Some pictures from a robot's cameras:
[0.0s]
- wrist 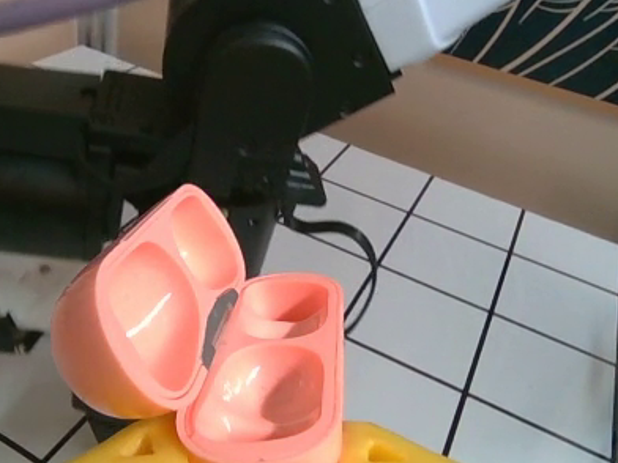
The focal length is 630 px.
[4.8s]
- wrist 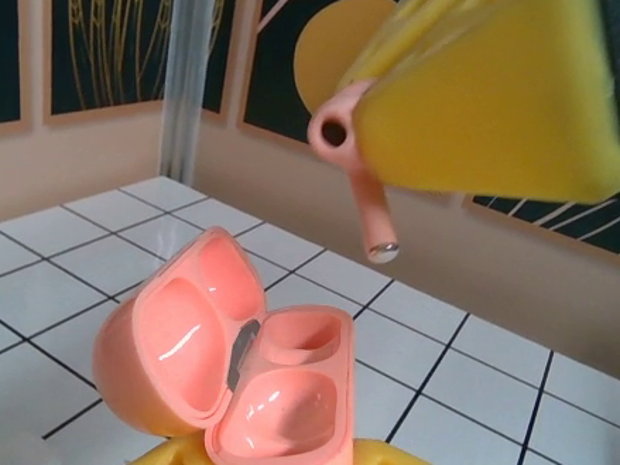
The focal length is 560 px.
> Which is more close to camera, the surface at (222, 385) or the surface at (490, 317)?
The surface at (222, 385), I think.
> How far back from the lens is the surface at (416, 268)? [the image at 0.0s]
557 millimeters.
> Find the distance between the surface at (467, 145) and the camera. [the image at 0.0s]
Maybe 740 millimeters.
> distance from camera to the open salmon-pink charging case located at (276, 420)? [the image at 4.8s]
About 87 millimeters from the camera.
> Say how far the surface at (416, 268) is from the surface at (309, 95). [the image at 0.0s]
Approximately 393 millimeters.
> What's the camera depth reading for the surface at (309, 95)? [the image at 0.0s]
Looks like 182 millimeters.
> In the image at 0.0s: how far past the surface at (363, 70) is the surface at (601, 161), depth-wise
The surface at (601, 161) is farther by 499 millimeters.
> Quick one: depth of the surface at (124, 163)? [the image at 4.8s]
Somewhere near 814 millimeters.
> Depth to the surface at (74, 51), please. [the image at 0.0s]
Somewhere near 797 millimeters.
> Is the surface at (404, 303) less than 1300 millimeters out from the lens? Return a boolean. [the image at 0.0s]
true
